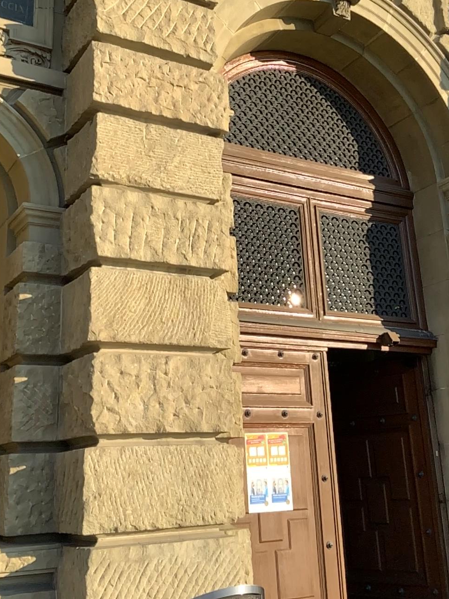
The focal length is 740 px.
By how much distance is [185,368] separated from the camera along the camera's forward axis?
4509 mm

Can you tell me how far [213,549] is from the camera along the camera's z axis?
4.34 m

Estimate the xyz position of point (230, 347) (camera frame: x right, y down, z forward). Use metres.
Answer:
(0.04, 0.30, 4.65)

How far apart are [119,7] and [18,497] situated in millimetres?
3136

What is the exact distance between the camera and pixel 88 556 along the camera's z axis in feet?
13.0

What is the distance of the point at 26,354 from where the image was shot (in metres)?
4.61

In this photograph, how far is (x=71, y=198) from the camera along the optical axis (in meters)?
4.59

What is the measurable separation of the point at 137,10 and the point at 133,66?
1.35 feet

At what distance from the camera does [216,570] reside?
14.2ft

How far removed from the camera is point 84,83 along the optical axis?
467 cm

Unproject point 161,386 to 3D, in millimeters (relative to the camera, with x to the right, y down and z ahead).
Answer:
(-371, 503, 4404)

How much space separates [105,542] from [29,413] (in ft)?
3.00

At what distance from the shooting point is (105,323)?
4.31m

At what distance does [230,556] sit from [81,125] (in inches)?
109

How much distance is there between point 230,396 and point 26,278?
1.53 metres

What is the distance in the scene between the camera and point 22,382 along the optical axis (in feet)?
14.9

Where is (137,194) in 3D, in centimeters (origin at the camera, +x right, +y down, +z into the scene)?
(-55, -65, 459)

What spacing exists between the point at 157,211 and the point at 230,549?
2045 mm
